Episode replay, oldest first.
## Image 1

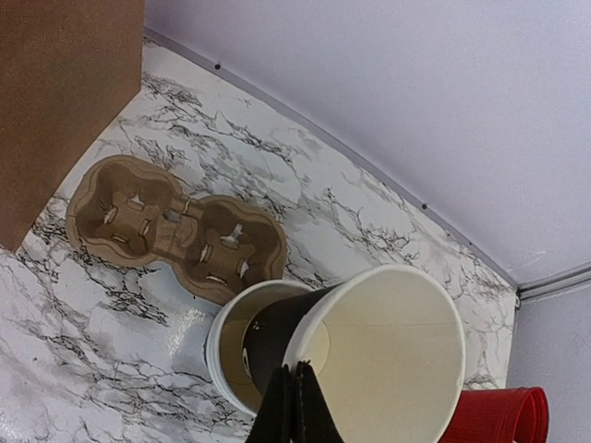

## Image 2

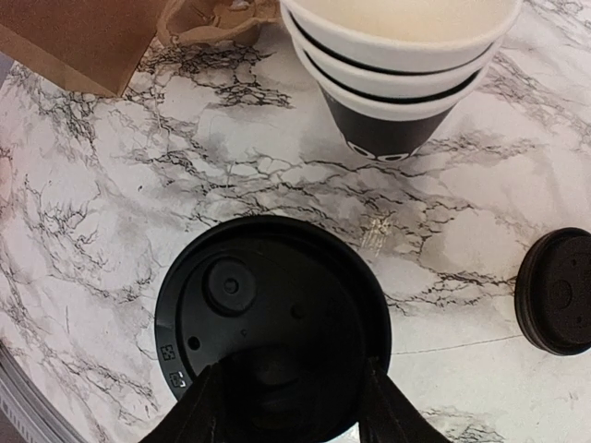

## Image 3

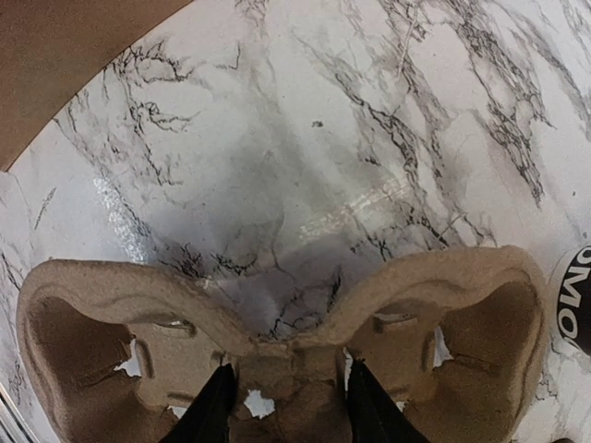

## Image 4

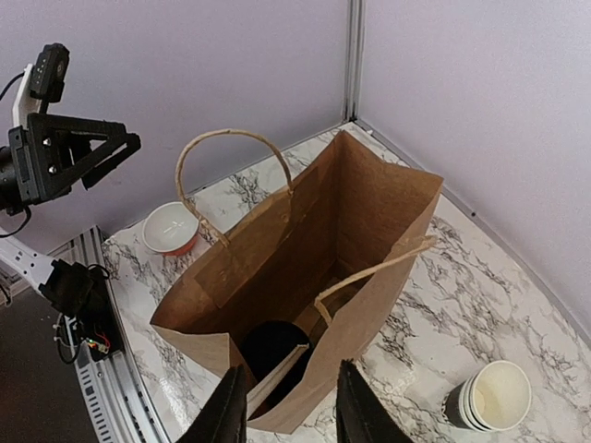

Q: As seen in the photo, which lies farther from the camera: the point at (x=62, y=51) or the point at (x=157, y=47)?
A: point at (x=157, y=47)
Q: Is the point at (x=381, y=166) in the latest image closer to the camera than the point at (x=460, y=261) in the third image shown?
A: No
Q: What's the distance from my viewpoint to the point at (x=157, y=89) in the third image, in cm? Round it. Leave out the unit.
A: 15
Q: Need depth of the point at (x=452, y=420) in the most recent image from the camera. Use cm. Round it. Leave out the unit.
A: 34
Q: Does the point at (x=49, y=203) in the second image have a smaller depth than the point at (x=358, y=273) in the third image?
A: No
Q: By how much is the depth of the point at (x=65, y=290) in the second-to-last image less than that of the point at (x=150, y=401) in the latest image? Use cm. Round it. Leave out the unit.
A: 35
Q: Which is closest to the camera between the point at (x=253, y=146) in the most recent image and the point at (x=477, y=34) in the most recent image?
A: point at (x=477, y=34) in the most recent image
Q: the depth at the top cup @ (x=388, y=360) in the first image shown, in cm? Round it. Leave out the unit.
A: 15
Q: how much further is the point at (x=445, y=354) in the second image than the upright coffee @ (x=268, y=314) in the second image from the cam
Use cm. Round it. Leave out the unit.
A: 9
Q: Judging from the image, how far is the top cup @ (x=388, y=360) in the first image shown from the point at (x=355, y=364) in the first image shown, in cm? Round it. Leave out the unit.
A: 2
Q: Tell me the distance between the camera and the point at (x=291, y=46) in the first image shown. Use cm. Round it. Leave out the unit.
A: 39
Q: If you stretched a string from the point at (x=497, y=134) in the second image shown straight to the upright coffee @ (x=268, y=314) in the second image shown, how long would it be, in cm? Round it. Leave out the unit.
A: 21
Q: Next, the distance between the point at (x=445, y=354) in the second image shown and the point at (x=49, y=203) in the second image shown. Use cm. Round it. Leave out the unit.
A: 40
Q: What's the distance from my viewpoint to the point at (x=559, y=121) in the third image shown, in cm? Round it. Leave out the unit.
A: 15
